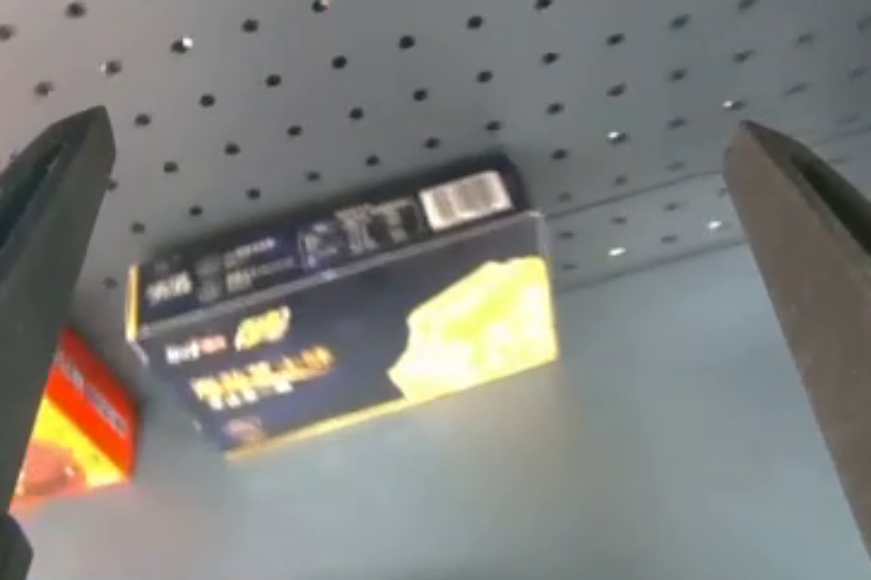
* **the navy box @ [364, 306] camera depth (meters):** 0.310
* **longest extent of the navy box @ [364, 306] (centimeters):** 16.0
